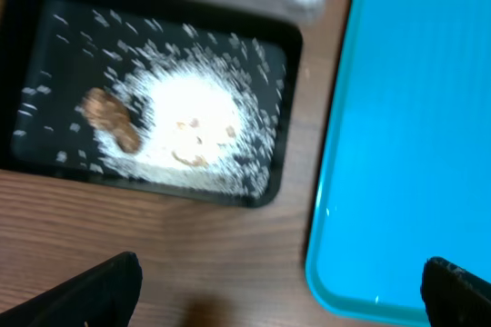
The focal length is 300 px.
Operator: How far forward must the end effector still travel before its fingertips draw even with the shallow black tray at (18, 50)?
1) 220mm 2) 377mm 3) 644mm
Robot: 1
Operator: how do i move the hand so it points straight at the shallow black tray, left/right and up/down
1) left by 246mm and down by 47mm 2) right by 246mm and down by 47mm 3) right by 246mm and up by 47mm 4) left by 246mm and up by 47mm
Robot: 4
